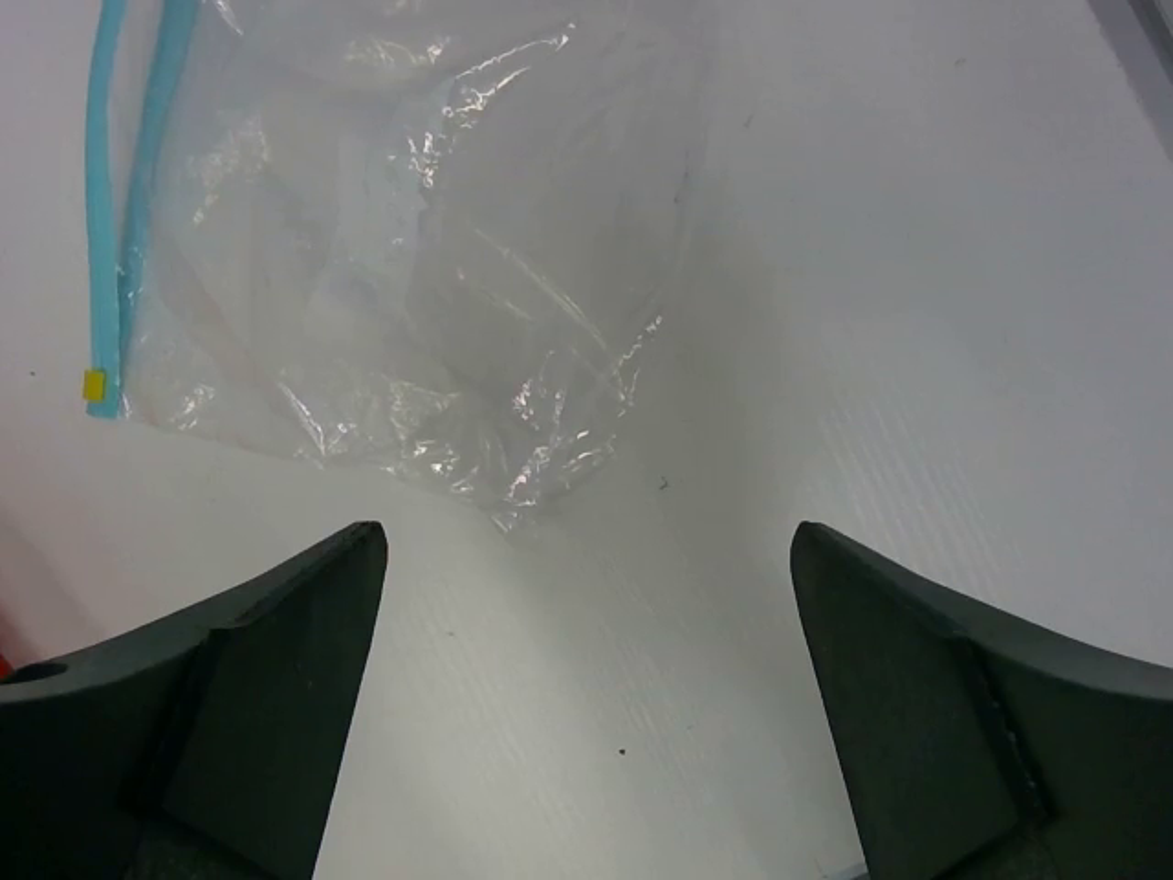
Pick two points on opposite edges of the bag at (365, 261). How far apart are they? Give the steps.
Real size ≈ 27.4 cm
Opposite edges: (91, 260), (678, 264)
Apparent size = √((678 − 91)² + (264 − 260)²) = 587 px
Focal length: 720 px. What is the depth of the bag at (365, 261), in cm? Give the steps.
Depth = focal length × real size / apparent size = 720 × 27.4 / 587 = 33.6 cm
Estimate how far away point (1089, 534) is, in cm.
29.3
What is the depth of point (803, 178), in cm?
29.8
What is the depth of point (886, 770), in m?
0.104
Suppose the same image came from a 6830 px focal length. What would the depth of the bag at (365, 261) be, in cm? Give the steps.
Depth = focal length × real size / apparent size = 6830 × 27.4 / 587 = 318.8 cm
